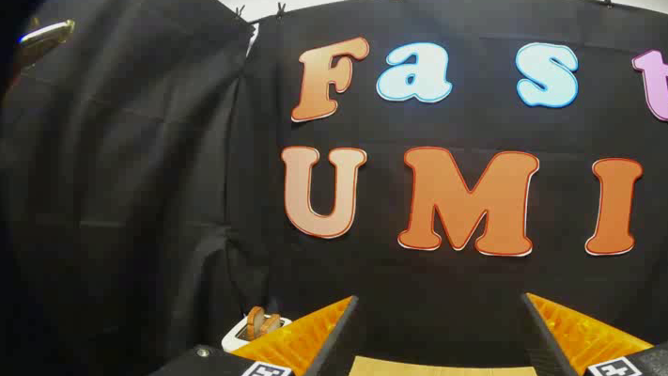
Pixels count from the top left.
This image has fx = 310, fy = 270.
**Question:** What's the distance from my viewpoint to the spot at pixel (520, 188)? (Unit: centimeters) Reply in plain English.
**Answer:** Maybe 68.5 centimeters.

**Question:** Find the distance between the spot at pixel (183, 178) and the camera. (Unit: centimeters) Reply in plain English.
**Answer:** About 101.4 centimeters.

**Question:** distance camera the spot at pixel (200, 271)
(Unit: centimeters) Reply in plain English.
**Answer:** Depth: 100.2 centimeters.

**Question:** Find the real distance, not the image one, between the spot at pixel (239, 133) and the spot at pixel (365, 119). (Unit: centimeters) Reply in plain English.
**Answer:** Just about 52.5 centimeters.

